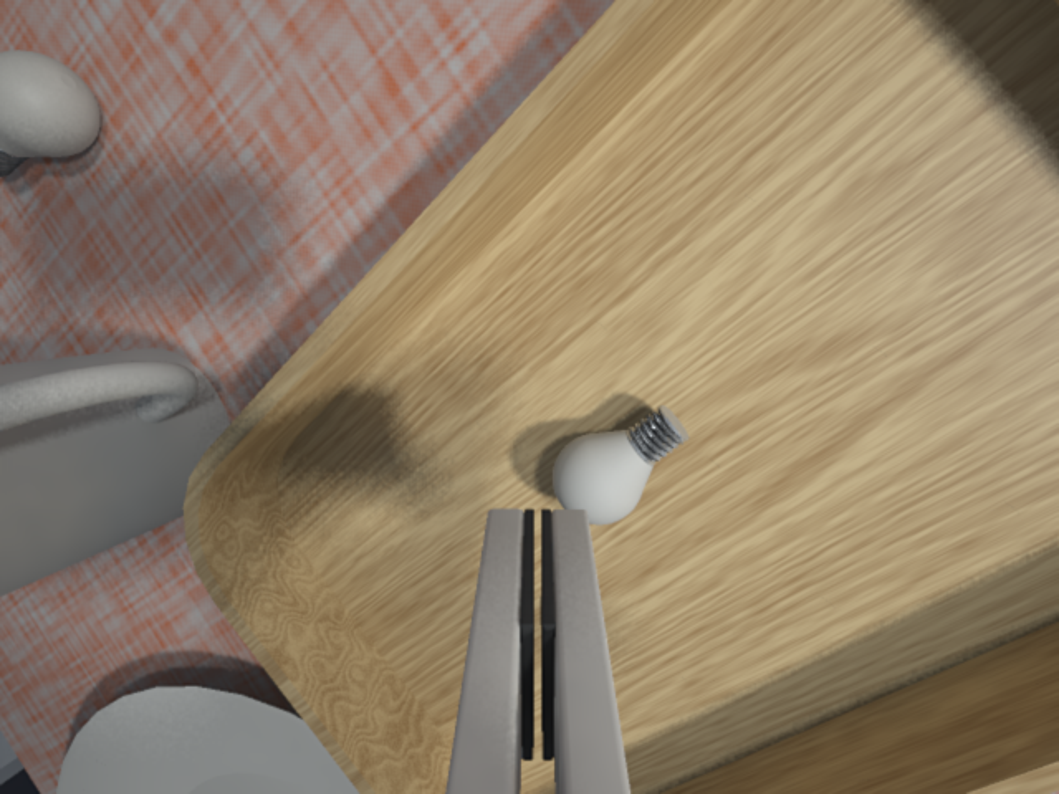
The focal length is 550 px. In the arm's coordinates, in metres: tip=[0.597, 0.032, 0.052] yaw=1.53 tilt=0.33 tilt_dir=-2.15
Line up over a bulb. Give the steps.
Bulb: pixel (614, 467)
Spot straight below the gripper: (597, 465)
Error right in the image ≈ 0.005 m
Error up in the image ≈ 0.000 m
Image right, in the arm's axes = (cos(yaw), sin(yaw)) = (cos(1.53), sin(1.53)) = (0.041, 0.999)
Image up, in the arm's axes = (-sin(yaw), cos(yaw)) = (-0.999, 0.041)
Move = error right × image right + error up × image up = 0.005 × (0.041, 0.999) + 0.000 × (-0.999, 0.041) = (0.000, 0.005) m
Goal = tip + move = (0.597, 0.032) + (0.000, 0.005) = (0.597, 0.037) m
Distance to move = √(0.000² + 0.005²) = 0.005 m
Lined up before moving (within 0.02 m)? 0.005 < 0.02, so yes
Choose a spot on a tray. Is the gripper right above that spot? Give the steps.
Tray: pixel (803, 368)
Spot straight below the gripper: (597, 465)
Error right in the image ≈ 0.050 m
Error up in the image ≈ 0.025 m
Image right, in the arm's axes = (cos(yaw), sin(yaw)) = (cos(1.53), sin(1.53)) = (0.041, 0.999)
Image up, in the arm's axes = (-sin(yaw), cos(yaw)) = (-0.999, 0.041)
Move = error right × image right + error up × image up = 0.050 × (0.041, 0.999) + 0.025 × (-0.999, 0.041) = (-0.023, 0.051) m
Goal = tip + move = (0.597, 0.032) + (-0.023, 0.051) = (0.574, 0.083) m
Distance to move = √((-0.023)² + 0.051²) = 0.056 m
Lined up (within 0.02 m)? 0.056 ≥ 0.02, so no
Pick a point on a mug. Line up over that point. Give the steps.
Mug: pixel (96, 454)
Spot straight below the gripper: (597, 465)
Error right in the image ≈ -0.147 m
Error up in the image ≈ -0.002 m
Image right, in the arm's axes = (cos(yaw), sin(yaw)) = (cos(1.53), sin(1.53)) = (0.041, 0.999)
Image up, in the arm's axes = (-sin(yaw), cos(yaw)) = (-0.999, 0.041)
Move = error right × image right + error up × image up = -0.147 × (0.041, 0.999) + (-0.002) × (-0.999, 0.041) = (-0.004, -0.147) m
Goal = tip + move = (0.597, 0.032) + (-0.004, -0.147) = (0.593, -0.115) m
Distance to move = √((-0.004)² + (-0.147)²) = 0.147 m
Lined up before moving (within 0.02 m)? 0.147 ≥ 0.02, so no
